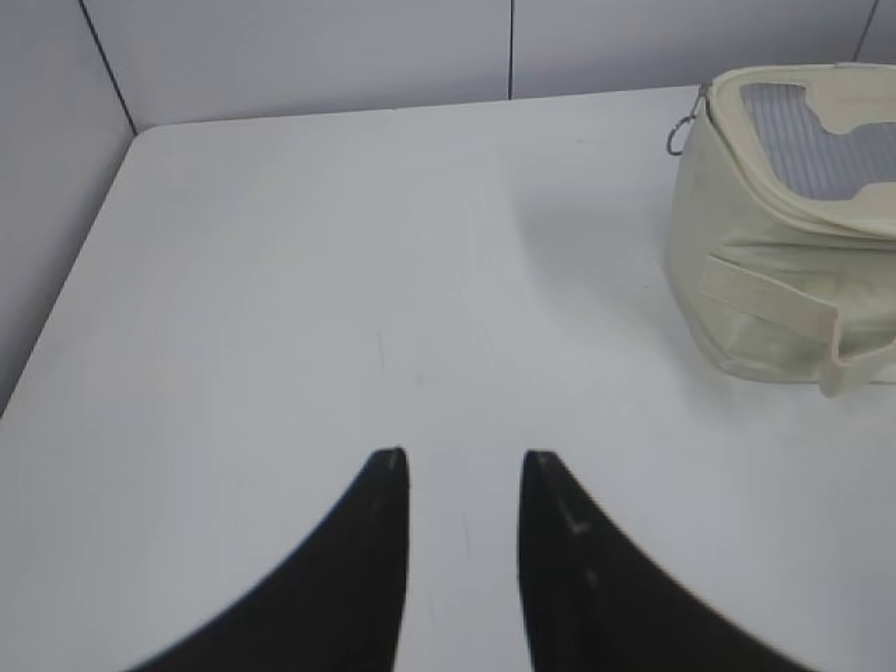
Q1. Left of the end effector or right of it, where's the small boxy cream fabric bag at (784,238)?
A1. Pretty sure it's right.

Q2. How far ahead along the tool axis is the small boxy cream fabric bag from the TCP?
A2. That'd be 10.0 in.

